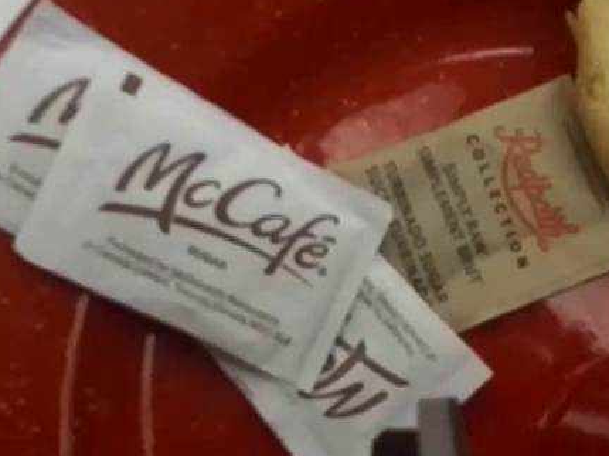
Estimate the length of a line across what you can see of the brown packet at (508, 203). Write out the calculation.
True span ~ 5.0 cm
Edges: (383, 255), (595, 167)
Span in the image = sqrt((595 - 383)**2 + (255 - 167)**2) = 230 px
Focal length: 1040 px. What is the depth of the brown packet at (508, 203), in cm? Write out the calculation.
Depth = focal length * true span / span in the image = 1040 * 5.0 / 230 = 22.6 cm
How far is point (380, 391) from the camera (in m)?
0.222
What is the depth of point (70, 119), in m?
0.207
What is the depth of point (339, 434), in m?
0.222
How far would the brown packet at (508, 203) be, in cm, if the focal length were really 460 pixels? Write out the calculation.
Depth = focal length * true span / span in the image = 460 * 5.0 / 230 = 10.0 cm
